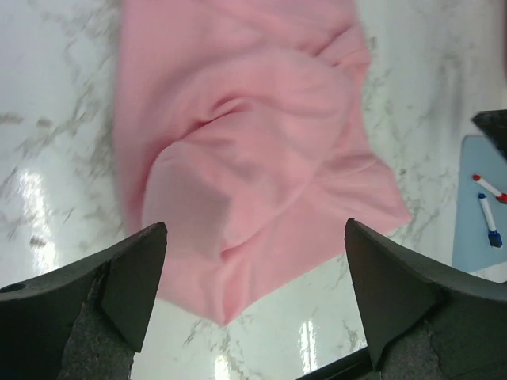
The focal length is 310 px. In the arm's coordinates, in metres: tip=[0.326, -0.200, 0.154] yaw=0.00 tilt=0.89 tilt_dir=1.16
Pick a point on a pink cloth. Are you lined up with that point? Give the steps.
Pink cloth: at (243, 150)
Going straight down, the gripper lands at: (198, 205)
Offset right in the image ≈ 0.043 m
Offset up in the image ≈ 0.043 m
Image right, in the arm's axes = (cos(yaw), sin(yaw)) = (cos(0.00), sin(0.00)) = (1.000, 0.000)
Image up, in the arm's axes = (-sin(yaw), cos(yaw)) = (0.000, 1.000)
Move = offset right · image right + offset up · image up = 0.043 · (1.000, 0.000) + 0.043 · (0.000, 1.000) = (0.043, 0.043) m
New position = tip + move = (0.326, -0.200) + (0.043, 0.043) = (0.369, -0.157) m
Distance to move = √(0.043² + 0.043²) = 0.061 m
Lined up (within 0.02 m)? 0.061 ≥ 0.02, so no
